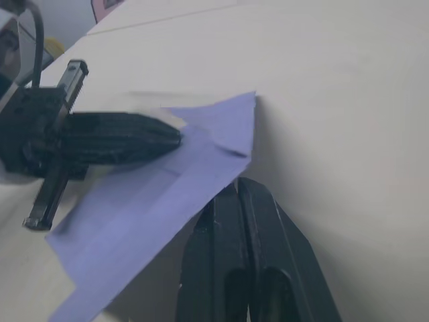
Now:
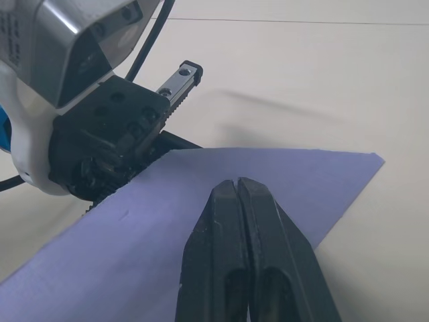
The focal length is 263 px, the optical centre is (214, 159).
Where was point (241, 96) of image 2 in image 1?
[163, 92]
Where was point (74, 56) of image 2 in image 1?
out of view
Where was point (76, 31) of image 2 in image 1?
out of view
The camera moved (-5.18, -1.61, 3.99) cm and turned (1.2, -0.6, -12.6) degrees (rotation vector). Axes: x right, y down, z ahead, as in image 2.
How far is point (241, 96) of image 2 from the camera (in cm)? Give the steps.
Match in image 1: (163, 92)
Lens distortion: small
With the camera's turn undone = (163, 92) rotated by (-1.2, 0.6, 12.6) degrees = (181, 89)
Shift in x = 181 - 241 = -60 px
Pixels from centre = 181 - 214 = -33 px
Depth = (focal length · move right - pixels from centre · move ahead) / shift = (263 · (-5.18) - (-33) · 3.99) / (-60) = (-1362.34 - (-131.67)) / (-60) = -1230.67 / (-60) = 20.5 cm
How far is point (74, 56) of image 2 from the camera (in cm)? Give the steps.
Match in image 1: out of view, so can't triangulate
Estimated depth ≈ 6.5 cm
